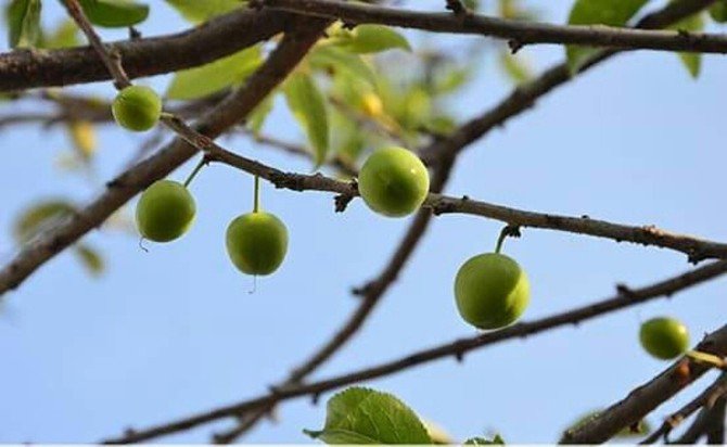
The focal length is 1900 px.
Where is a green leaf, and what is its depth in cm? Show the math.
Pixel: (214, 75)
Opposite edges: (166, 94), (262, 55)
Apparent size = √((262 − 166)² + (94 − 55)²) = 104 px
True size ≈ 4.5 cm
Depth = focal length × true size ÷ apparent size = 1900 × 4.5 ÷ 104 = 82.2 cm
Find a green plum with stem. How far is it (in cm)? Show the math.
Pixel: (256, 240)
Opposite edges: (255, 177), (257, 275)
Apparent size = √((257 − 255)² + (275 − 177)²) = 98 px
True size ≈ 3.2 cm
Depth = focal length × true size ÷ apparent size = 1900 × 3.2 ÷ 98 = 62.0 cm
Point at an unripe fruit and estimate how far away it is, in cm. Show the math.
Pixel: (490, 291)
Opposite edges: (490, 253), (492, 328)
Apparent size = √((492 − 490)² + (328 − 253)²) = 75 px
True size ≈ 2.4 cm
Depth = focal length × true size ÷ apparent size = 1900 × 2.4 ÷ 75 = 60.8 cm
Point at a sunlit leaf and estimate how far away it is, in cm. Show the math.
Pixel: (309, 112)
Opposite edges: (295, 73), (324, 160)
Apparent size = √((324 − 295)² + (160 − 73)²) = 92 px
True size ≈ 4.2 cm
Depth = focal length × true size ÷ apparent size = 1900 × 4.2 ÷ 92 = 86.7 cm
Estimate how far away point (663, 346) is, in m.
0.76
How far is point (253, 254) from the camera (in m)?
0.63
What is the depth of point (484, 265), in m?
0.62
